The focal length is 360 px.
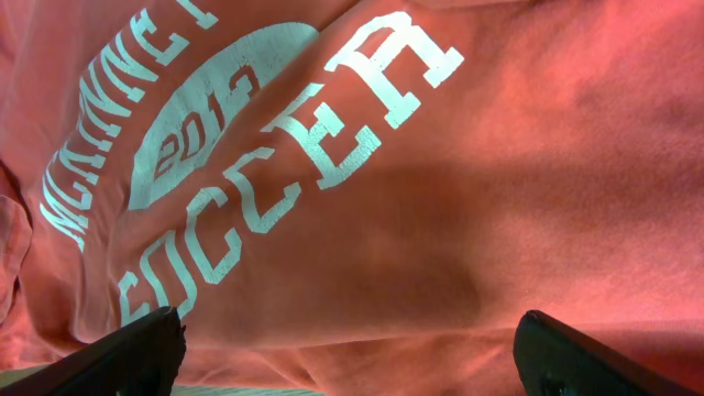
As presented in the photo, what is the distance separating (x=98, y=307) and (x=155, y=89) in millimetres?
140

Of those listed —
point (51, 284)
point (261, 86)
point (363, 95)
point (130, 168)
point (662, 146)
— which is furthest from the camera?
point (51, 284)

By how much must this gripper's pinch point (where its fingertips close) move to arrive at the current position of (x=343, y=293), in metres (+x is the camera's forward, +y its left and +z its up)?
(0.049, 0.002, -0.004)

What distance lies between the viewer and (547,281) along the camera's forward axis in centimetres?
13.0

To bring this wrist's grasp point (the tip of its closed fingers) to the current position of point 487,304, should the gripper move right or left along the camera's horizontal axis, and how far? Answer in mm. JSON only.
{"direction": "right", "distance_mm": 52}

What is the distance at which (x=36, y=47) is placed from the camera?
0.229 metres

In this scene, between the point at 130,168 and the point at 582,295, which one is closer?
the point at 582,295

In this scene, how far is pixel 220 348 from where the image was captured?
161 mm

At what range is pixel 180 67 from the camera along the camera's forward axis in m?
0.181

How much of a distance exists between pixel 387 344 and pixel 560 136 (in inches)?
4.09

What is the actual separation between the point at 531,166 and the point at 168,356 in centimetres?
13.0

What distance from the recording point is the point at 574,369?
7.2 cm

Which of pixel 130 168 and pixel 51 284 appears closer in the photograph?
pixel 130 168

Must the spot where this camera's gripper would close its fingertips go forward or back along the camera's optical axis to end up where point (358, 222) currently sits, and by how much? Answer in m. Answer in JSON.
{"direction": "forward", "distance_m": 0.052}

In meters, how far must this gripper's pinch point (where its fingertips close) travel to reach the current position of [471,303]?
0.060

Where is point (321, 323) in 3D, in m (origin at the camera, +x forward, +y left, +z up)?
(0.145, 0.011, -0.052)

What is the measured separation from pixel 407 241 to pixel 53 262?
10.12 inches

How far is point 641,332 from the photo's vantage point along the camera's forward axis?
0.397 feet

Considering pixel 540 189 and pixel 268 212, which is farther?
pixel 268 212

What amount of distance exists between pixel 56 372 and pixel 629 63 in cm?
16.8

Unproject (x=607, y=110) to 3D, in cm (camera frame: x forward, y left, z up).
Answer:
(11.9, -8.7, 2.9)

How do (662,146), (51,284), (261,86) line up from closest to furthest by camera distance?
(662,146)
(261,86)
(51,284)

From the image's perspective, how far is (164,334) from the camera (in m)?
0.086

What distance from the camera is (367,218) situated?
14.6cm

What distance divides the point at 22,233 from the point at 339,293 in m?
0.249

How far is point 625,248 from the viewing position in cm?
12.1

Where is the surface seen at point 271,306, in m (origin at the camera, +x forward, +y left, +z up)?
(0.152, 0.033, -0.047)
